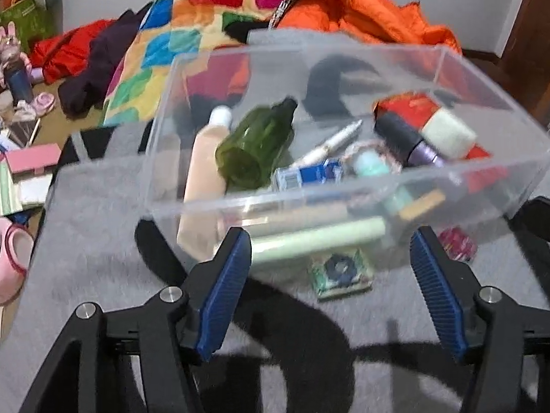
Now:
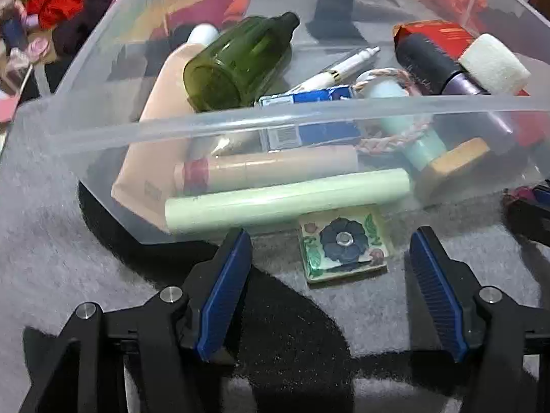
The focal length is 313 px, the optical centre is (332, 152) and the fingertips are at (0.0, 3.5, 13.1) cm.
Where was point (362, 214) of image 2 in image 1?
[352, 250]
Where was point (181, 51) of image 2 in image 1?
[207, 131]
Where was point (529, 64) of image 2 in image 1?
[481, 125]
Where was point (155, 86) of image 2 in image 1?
[192, 159]
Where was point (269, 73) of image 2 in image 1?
[279, 150]
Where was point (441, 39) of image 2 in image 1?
[409, 113]
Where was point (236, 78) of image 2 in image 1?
[256, 156]
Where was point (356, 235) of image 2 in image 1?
[348, 265]
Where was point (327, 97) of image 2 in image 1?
[323, 169]
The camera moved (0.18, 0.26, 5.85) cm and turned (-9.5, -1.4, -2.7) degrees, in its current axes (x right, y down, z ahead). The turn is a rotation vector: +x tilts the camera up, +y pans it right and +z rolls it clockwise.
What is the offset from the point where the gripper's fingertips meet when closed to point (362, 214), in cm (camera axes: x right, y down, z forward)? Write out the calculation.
Same point in image 1: (352, 250)
Lens distortion: too large to triangulate
Depth ≈ 12.7 cm
Right of the camera = (x - centre x) * depth / focal length = (362 - 332) * 12.7 / 313 = 1.2 cm
Down from the camera = (y - centre y) * depth / focal length = (214 - 152) * 12.7 / 313 = 2.5 cm
From the fingertips = (right, down, depth) - fingertips = (1.2, 2.5, 12.7) - (0.0, 3.5, 13.1) = (1.2, -1.0, -0.4) cm
Is that point where the fingertips would close? maybe
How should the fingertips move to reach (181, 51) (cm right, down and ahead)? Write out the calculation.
Same point in image 1: (207, 131)
Lens distortion: too large to triangulate
Depth ≈ 17.5 cm
Right of the camera ≈ -9.6 cm
Down from the camera ≈ -6.5 cm
From the fingertips = (right, down, depth) - fingertips = (-9.6, -6.5, 17.5) - (0.0, 3.5, 13.1) = (-9.6, -10.0, 4.4) cm
Is that point where the fingertips would close? no
